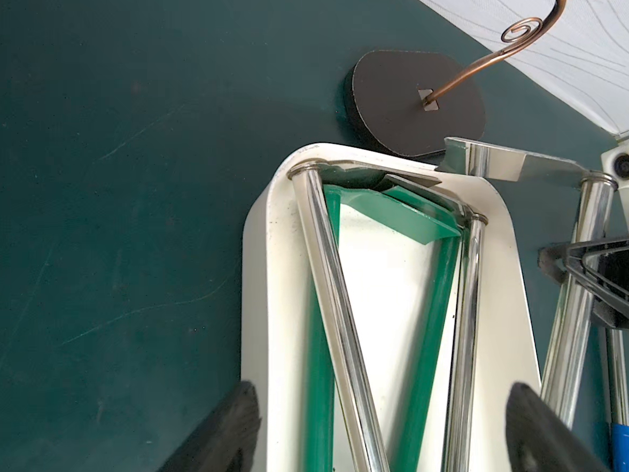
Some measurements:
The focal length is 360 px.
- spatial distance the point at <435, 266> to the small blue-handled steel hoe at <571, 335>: 16.5cm.
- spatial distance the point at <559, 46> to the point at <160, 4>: 57.6cm.
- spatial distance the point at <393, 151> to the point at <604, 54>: 47.8cm.
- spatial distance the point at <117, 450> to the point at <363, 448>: 14.3cm.
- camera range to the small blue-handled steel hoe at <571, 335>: 21.5cm.
